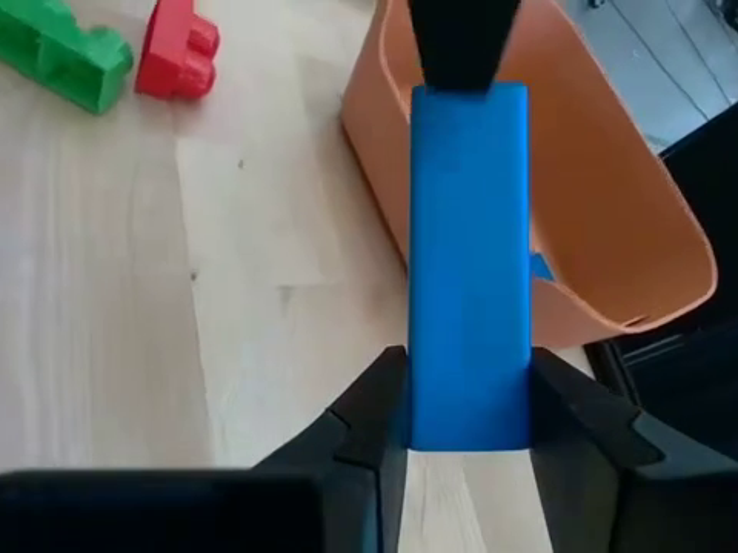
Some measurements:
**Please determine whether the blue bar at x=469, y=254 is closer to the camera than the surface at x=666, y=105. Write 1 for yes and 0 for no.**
1

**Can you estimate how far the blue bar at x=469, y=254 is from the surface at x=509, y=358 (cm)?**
about 2.2 cm

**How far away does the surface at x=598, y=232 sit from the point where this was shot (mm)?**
about 386 mm

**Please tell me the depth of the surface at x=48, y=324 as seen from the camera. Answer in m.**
about 0.233 m

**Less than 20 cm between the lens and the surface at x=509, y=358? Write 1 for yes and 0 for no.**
1

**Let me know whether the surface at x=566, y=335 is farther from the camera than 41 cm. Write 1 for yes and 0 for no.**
0

